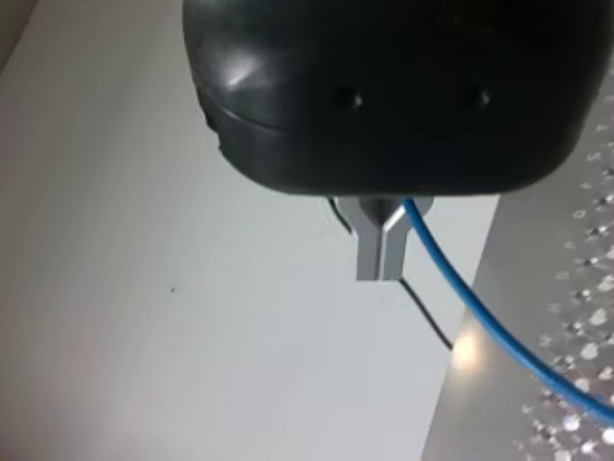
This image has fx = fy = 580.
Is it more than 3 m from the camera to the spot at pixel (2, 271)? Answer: No
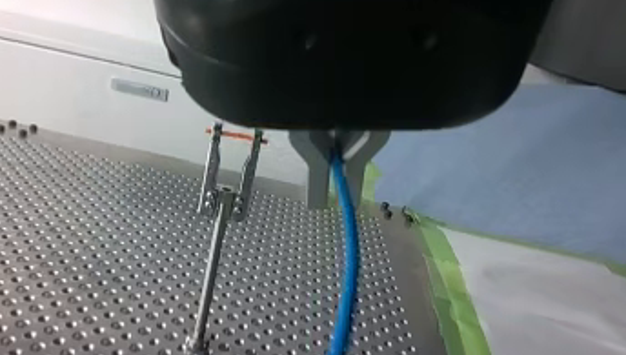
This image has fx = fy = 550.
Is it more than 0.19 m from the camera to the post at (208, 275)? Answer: Yes
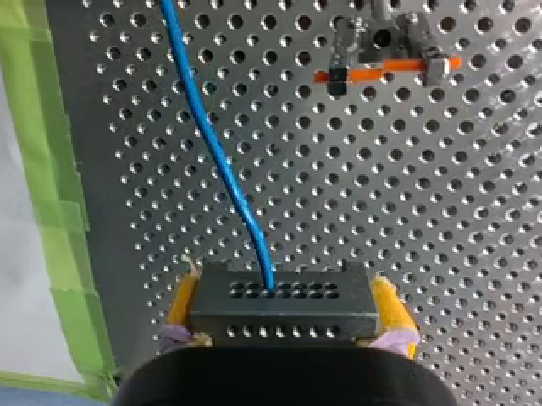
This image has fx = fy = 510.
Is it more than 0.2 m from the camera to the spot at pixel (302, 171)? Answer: Yes
